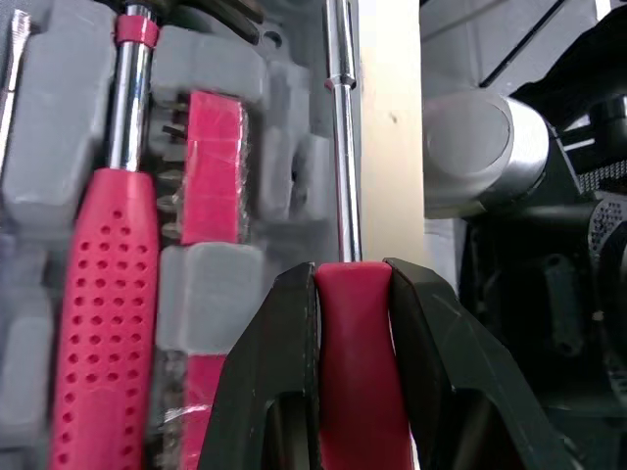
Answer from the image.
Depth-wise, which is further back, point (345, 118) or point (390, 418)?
point (345, 118)
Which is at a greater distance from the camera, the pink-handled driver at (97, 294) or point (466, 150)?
point (466, 150)
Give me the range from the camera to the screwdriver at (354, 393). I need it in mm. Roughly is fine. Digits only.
79
